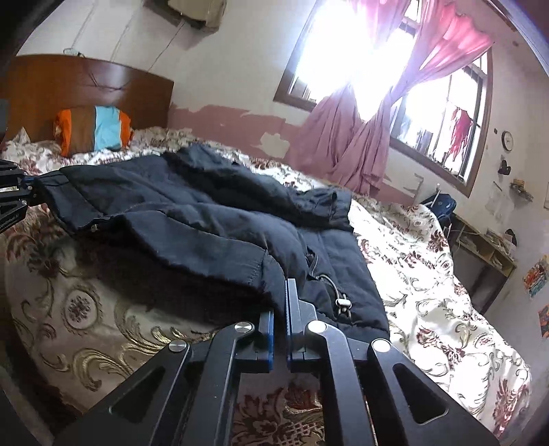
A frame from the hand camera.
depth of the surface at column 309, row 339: 7.3 centimeters.
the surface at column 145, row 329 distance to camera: 16.2 centimeters.
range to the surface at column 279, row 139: 139.2 centimeters.
